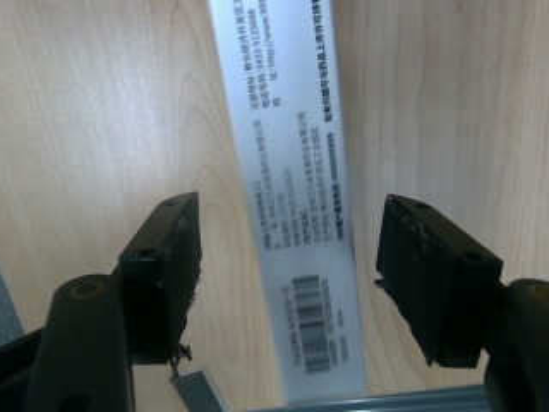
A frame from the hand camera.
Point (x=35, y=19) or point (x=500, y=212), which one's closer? Point (x=35, y=19).
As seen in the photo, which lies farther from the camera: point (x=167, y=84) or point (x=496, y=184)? Point (x=496, y=184).
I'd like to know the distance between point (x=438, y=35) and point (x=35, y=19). 190 millimeters.
